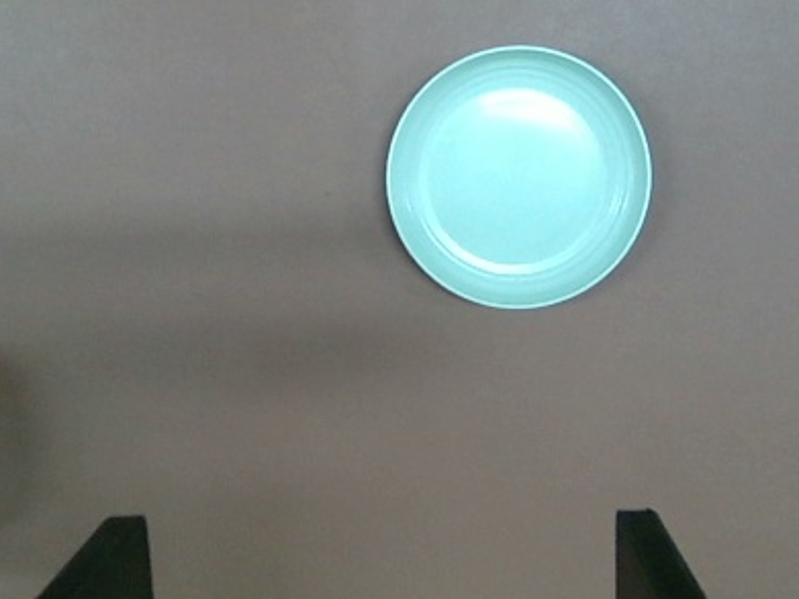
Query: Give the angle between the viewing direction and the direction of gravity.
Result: ~15 deg.
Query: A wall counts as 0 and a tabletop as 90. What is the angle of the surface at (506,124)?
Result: ~89 deg.
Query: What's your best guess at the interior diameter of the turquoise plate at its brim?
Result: ~18 centimeters.
